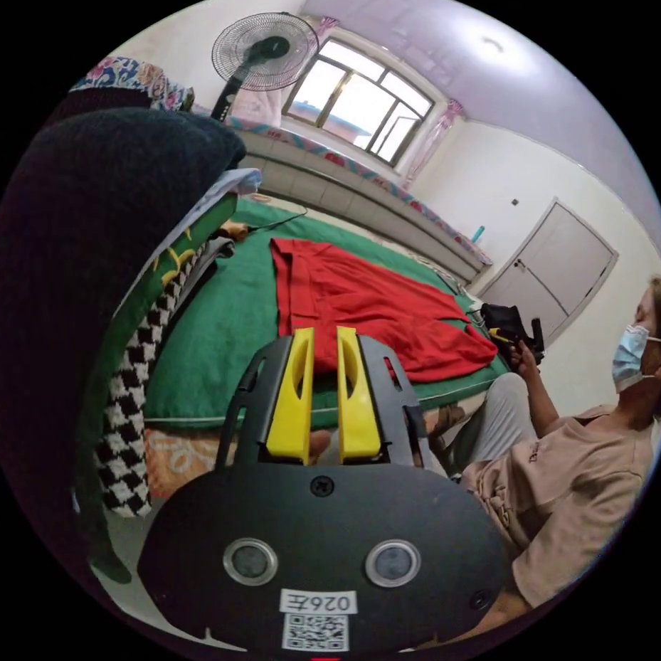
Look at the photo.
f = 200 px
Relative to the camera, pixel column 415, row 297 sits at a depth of 63 centimetres.
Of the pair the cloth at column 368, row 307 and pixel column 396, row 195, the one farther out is pixel column 396, row 195.
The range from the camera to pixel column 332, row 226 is 72 centimetres.
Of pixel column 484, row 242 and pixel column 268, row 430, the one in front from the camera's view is pixel column 268, row 430.
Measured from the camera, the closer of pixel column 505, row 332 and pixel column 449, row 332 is pixel column 449, row 332.
